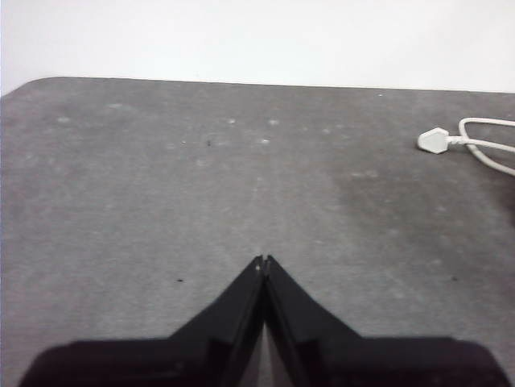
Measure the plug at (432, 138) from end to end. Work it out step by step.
True span ≈ 3.7 cm
Endpoints: (420, 134), (447, 144)
Apparent span = √((447 − 420)² + (144 − 134)²) = 29 px
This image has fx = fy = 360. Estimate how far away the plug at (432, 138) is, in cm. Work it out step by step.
Distance from the camera = focal length × true span ÷ apparent span = 360 × 3.7 ÷ 29 = 45.9 cm
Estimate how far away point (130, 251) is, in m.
0.30
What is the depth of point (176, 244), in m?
0.32
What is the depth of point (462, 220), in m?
0.37
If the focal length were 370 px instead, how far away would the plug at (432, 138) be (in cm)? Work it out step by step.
Distance from the camera = focal length × true span ÷ apparent span = 370 × 3.7 ÷ 29 = 47.2 cm
